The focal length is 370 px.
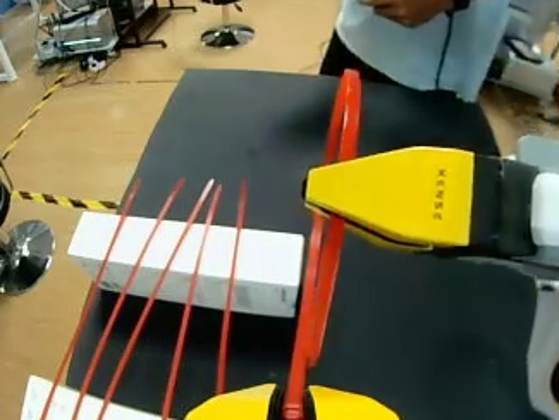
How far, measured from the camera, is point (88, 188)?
5.213ft

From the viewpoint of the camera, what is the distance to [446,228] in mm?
91

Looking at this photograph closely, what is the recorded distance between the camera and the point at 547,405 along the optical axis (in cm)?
11.0

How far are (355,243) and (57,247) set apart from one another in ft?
4.633

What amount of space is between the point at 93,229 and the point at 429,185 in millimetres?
411

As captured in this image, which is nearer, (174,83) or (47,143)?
(47,143)

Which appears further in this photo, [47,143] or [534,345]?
[47,143]

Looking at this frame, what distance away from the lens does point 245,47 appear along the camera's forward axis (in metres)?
2.263

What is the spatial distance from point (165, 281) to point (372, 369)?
277mm

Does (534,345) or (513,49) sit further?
(513,49)

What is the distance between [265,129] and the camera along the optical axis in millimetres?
659

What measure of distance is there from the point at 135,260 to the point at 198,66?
203.2 centimetres

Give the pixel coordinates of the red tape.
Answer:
(344,117)

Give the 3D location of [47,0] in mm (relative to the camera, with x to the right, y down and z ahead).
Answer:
(-2795, -2537, 3172)

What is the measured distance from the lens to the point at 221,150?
62.9cm

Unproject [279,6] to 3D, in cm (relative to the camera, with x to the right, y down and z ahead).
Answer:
(-1.7, -167.4, 265.8)

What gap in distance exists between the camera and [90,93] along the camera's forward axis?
79.75 inches

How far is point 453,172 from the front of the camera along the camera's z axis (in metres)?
0.092
